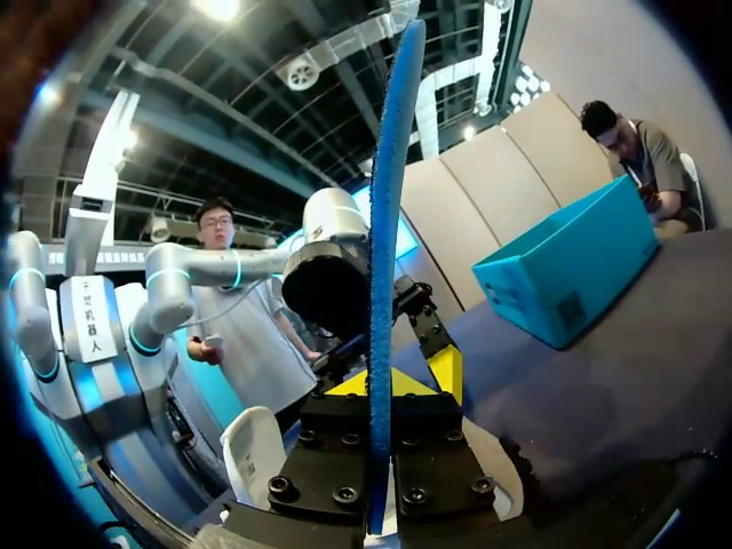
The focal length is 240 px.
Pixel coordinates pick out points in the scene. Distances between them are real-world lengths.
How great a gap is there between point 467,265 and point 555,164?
4.676ft

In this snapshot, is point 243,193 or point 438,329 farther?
point 243,193

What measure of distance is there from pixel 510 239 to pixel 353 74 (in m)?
4.011

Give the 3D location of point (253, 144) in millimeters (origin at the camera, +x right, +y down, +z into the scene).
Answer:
(-2497, -2642, 3623)

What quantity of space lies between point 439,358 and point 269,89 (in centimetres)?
457.4

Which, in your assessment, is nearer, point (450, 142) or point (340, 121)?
point (340, 121)

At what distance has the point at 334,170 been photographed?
18.443 feet

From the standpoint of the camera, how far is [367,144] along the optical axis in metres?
5.259

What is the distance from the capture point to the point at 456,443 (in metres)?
0.062

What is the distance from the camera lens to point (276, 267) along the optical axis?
0.707m

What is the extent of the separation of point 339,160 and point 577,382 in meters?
6.207

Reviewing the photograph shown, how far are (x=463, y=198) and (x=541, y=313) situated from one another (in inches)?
78.15

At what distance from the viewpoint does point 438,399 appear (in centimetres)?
8.0

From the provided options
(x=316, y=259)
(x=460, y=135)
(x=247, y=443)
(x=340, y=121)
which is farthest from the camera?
(x=460, y=135)

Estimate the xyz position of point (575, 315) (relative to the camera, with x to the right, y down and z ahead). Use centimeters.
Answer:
(25.7, 4.5, 24.2)

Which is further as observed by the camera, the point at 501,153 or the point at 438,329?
the point at 501,153

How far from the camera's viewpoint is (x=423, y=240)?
6.287 ft

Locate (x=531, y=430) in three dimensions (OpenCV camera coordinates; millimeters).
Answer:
(143, 143, 166)

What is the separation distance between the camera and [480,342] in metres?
0.473

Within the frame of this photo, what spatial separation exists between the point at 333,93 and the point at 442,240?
3.865 m

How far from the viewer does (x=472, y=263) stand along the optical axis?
76.10 inches

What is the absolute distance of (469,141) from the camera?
77.72 inches

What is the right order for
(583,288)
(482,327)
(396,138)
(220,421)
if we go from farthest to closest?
(220,421) > (482,327) > (583,288) > (396,138)
